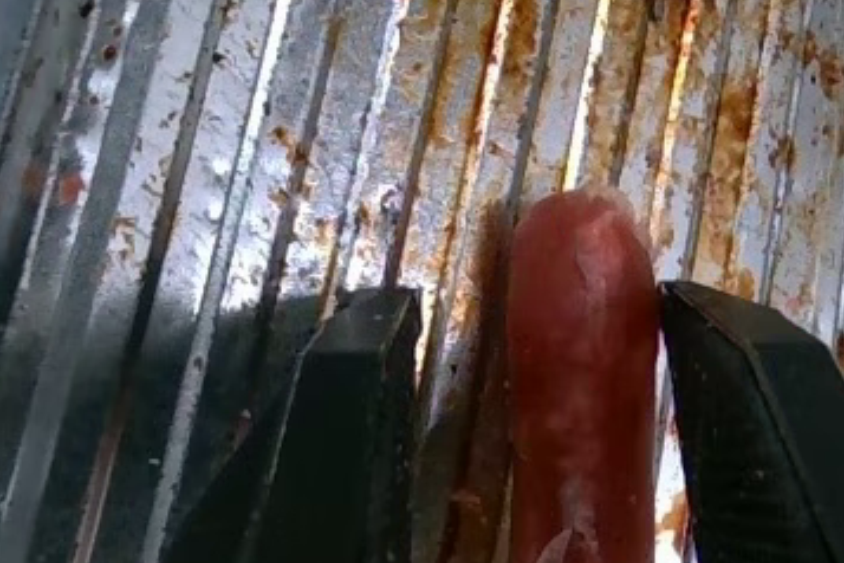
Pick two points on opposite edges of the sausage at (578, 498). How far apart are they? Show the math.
Real span ≈ 1.5 cm
Endpoints: (510, 498), (652, 499)
Span in the image = √((652 - 510)² + (499 - 498)²) = 142 px
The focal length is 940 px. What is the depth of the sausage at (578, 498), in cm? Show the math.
Depth = focal length × real span / span in the image = 940 × 1.5 / 142 = 9.9 cm
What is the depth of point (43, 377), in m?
0.092
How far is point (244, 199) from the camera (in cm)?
10.1
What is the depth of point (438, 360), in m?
0.110
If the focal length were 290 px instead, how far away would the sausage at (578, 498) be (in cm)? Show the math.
Depth = focal length × real span / span in the image = 290 × 1.5 / 142 = 3.1 cm
